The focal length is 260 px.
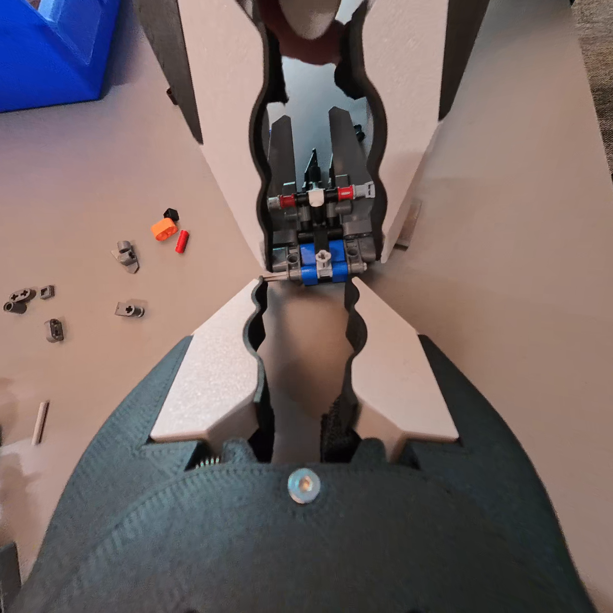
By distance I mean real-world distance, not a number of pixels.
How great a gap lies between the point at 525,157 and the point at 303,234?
146 mm

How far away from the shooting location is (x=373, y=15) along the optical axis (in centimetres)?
7.5

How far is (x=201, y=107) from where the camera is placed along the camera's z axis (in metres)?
0.090

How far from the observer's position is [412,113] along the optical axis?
0.295 feet

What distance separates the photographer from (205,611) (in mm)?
36

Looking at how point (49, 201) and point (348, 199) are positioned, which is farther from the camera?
point (49, 201)

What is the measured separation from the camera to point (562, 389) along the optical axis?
128mm

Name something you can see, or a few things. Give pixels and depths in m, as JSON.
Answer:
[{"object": "tan table", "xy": [83, 182], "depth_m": 0.195}, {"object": "blue bin", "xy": [43, 50], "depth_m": 0.173}, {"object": "red pin", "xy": [181, 242], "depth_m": 0.168}, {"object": "model", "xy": [318, 215], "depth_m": 0.146}, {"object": "thin grey axle", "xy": [276, 277], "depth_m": 0.136}, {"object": "pale axle", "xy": [41, 421], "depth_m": 0.154}]

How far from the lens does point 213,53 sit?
0.081 metres

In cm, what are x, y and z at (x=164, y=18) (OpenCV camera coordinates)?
(-4.3, -8.6, 7.7)

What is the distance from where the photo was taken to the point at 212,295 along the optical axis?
0.162m

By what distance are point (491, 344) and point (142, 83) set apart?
1.043ft

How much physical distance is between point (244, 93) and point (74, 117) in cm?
22.6

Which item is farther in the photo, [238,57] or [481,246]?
[481,246]

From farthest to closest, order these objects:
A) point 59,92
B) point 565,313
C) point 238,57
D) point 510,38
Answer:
1. point 59,92
2. point 510,38
3. point 565,313
4. point 238,57

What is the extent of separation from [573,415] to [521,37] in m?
0.245

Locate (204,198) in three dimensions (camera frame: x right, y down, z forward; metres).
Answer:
(-0.071, -0.075, 0.179)

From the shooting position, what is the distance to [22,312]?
6.84 inches
